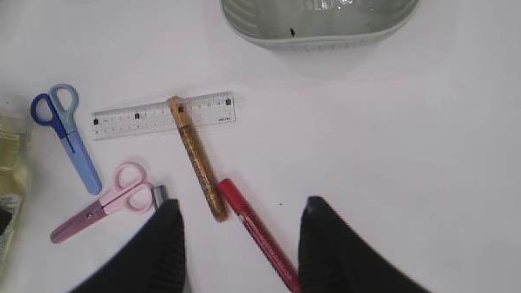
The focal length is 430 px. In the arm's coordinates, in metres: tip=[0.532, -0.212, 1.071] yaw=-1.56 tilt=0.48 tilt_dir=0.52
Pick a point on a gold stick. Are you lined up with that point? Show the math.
Gold stick: at (194, 147)
Going straight down, the gripper lands at: (308, 143)
Gap right in the image: about -0.108 m
Gap up in the image: about -0.004 m
Image right, in the arm's axes = (cos(yaw), sin(yaw)) = (cos(-1.56), sin(-1.56)) = (0.011, -1.000)
Image up, in the arm's axes = (-sin(yaw), cos(yaw)) = (1.000, 0.011)
Move = gap right * image right + gap up * image up = -0.108 * (0.011, -1.000) + (-0.004) * (1.000, 0.011) = (-0.005, 0.108) m
Goal = tip + move = (0.532, -0.212) + (-0.005, 0.108) = (0.527, -0.104) m
Length of the move = sqrt((-0.005)^2 + 0.108^2) = 0.108 m
Lined up (within 0.02 m)? 0.108 >= 0.02, so no
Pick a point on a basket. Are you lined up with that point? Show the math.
Basket: at (260, 12)
Going straight down, the gripper lands at: (308, 143)
Gap right in the image: about -0.045 m
Gap up in the image: about 0.124 m
Image right, in the arm's axes = (cos(yaw), sin(yaw)) = (cos(-1.56), sin(-1.56)) = (0.011, -1.000)
Image up, in the arm's axes = (-sin(yaw), cos(yaw)) = (1.000, 0.011)
Move = gap right * image right + gap up * image up = -0.045 * (0.011, -1.000) + 0.124 * (1.000, 0.011) = (0.124, 0.046) m
Goal = tip + move = (0.532, -0.212) + (0.124, 0.046) = (0.656, -0.166) m
Length of the move = sqrt(0.124^2 + 0.046^2) = 0.132 m
Lined up (within 0.02 m)? 0.132 >= 0.02, so no
